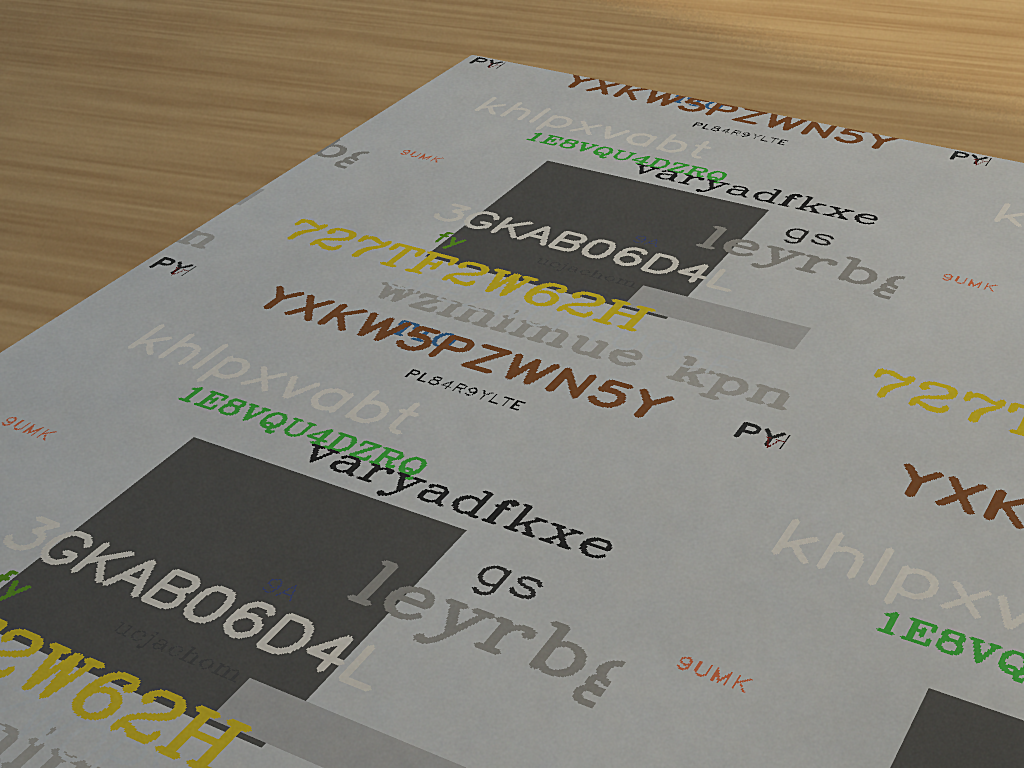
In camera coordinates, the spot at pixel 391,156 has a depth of 15 inches.
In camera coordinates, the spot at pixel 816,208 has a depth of 14 inches.
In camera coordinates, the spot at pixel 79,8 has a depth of 19 inches.
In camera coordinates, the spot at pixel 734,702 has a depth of 9 inches.
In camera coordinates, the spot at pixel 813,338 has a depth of 12 inches.
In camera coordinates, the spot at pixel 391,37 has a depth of 18 inches.
